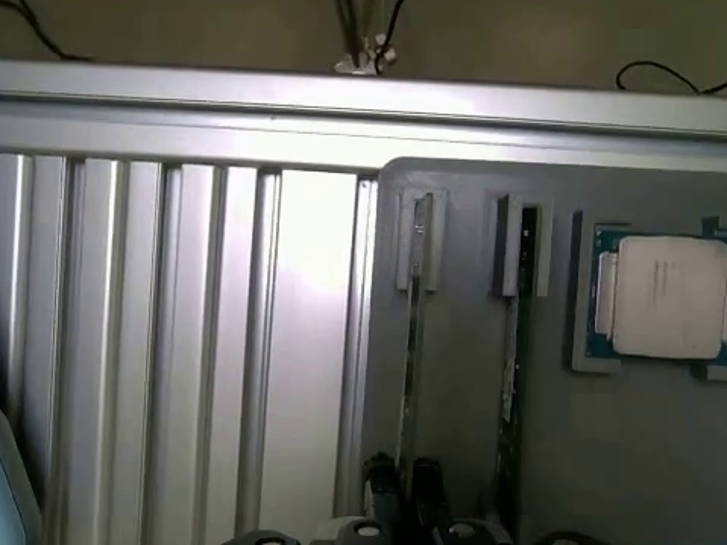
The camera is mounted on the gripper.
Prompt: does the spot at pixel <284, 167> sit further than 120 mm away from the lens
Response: yep

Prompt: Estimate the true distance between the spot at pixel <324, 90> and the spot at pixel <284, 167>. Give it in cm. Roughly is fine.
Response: 3 cm

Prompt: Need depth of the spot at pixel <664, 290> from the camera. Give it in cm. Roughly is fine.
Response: 21 cm

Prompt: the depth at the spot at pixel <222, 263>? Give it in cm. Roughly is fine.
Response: 24 cm

